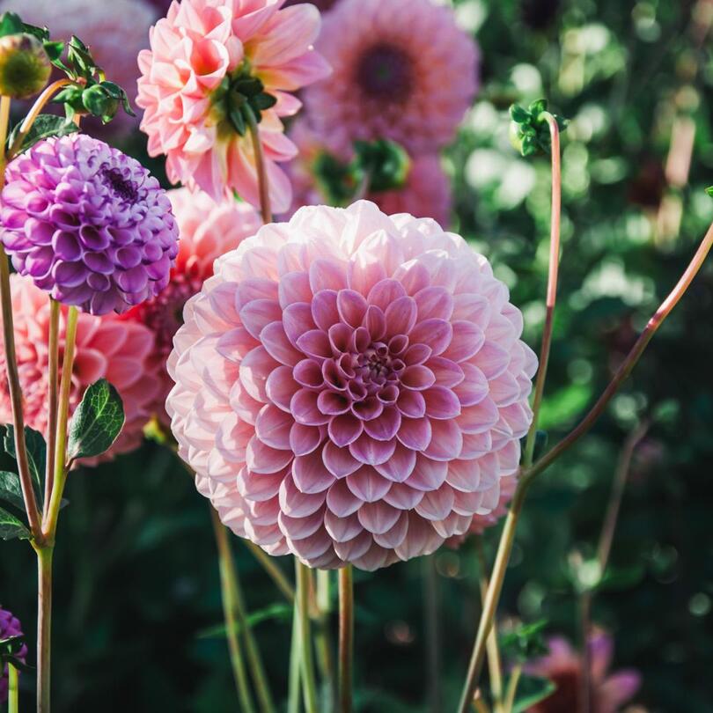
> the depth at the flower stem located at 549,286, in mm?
435 mm
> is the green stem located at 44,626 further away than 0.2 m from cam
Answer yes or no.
yes
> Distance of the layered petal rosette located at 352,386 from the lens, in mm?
421 mm
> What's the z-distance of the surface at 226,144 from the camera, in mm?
479 mm
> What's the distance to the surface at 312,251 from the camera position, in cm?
41.1 cm
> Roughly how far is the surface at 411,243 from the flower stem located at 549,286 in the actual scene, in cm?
4.7 cm
